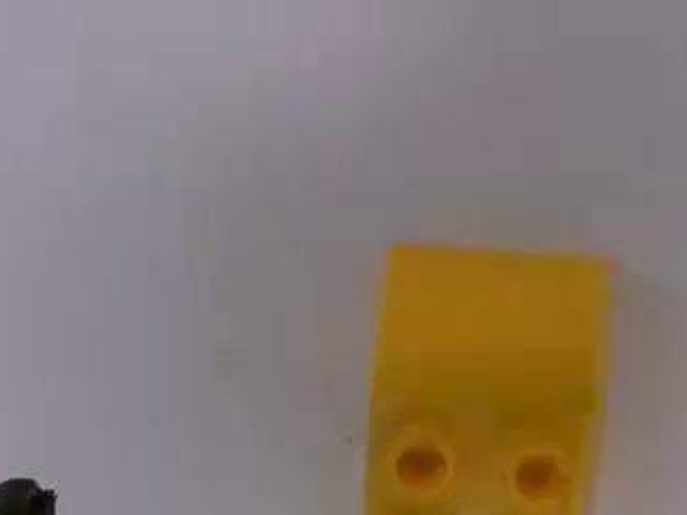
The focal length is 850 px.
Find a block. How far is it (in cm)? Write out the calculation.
Position in the image: (490, 357)
Endpoints: (370, 425), (597, 444)
Span in pixels = √((597 - 370)² + (444 - 425)²) = 228 px
True span ≈ 2.9 cm
Depth = focal length × true span / span in pixels = 850 × 2.9 / 228 = 10.8 cm
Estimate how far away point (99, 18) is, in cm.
11.5
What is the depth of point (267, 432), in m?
0.135
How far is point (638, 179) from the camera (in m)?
0.119
